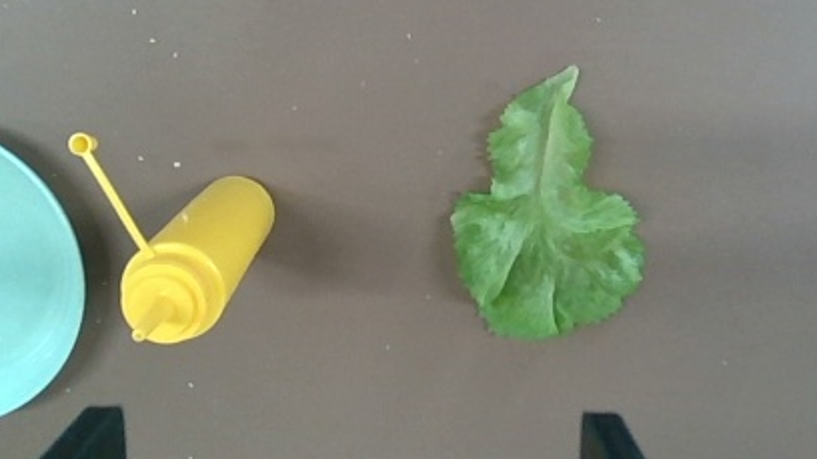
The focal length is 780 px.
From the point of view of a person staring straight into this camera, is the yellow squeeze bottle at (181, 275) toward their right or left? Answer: right
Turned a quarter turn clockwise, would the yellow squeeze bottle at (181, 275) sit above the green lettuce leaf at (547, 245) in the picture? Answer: yes
